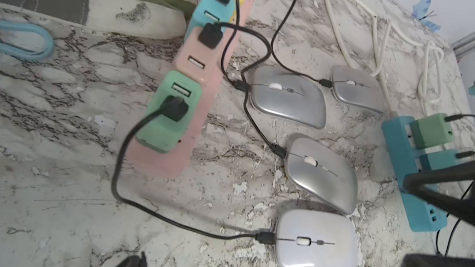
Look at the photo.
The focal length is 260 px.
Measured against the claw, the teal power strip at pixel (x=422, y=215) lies right.
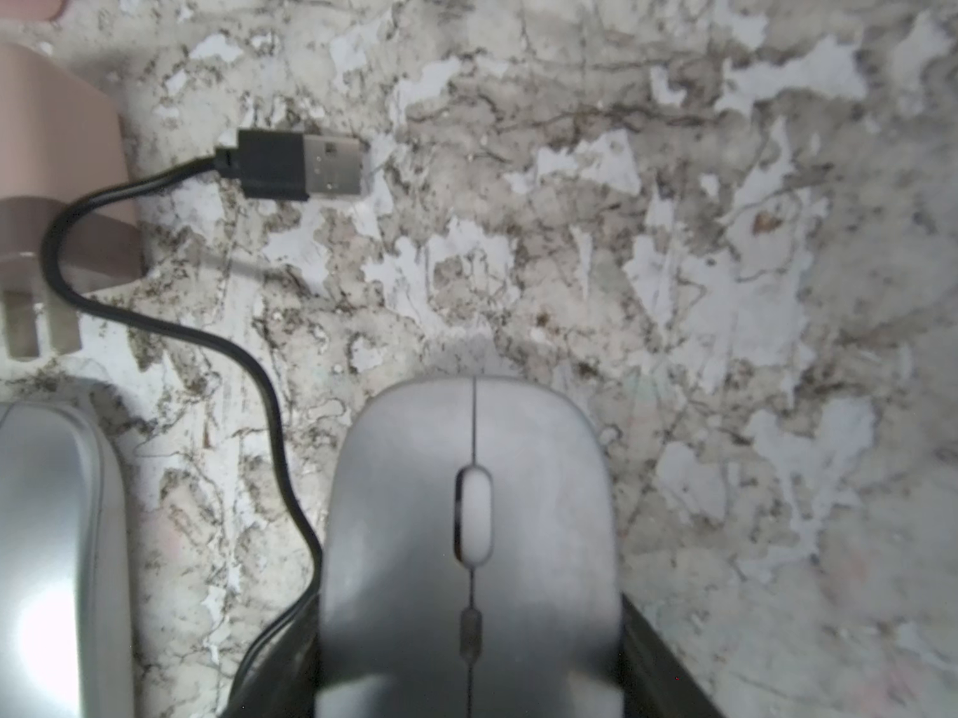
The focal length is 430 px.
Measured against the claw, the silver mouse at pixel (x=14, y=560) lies left.
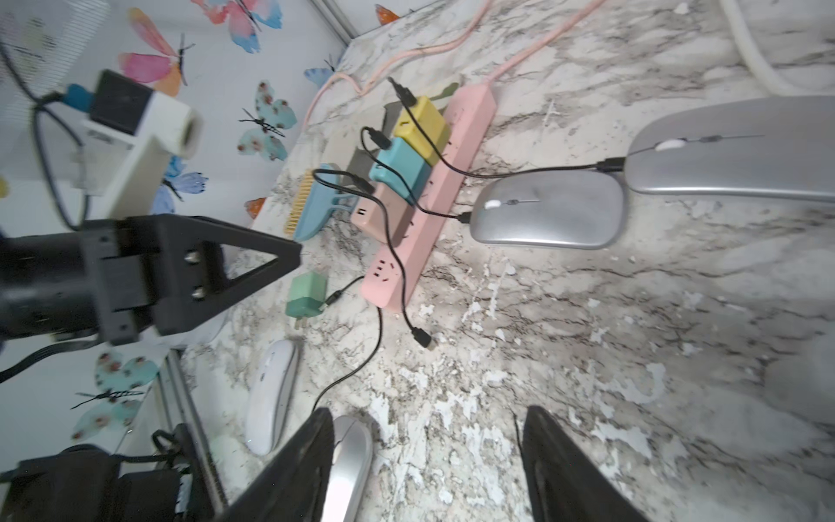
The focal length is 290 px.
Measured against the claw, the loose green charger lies left.
